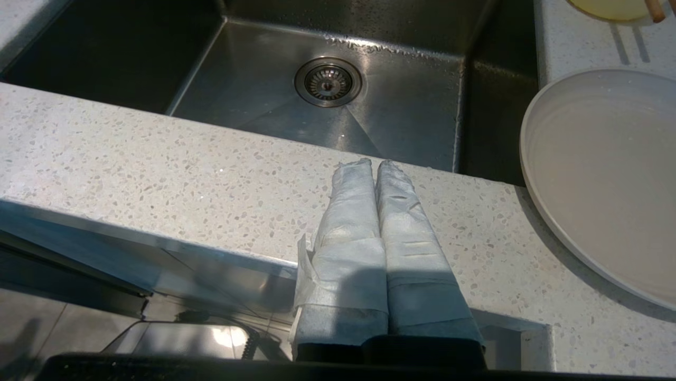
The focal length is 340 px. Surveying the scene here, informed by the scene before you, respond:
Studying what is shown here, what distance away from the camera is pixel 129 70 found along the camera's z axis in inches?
18.27

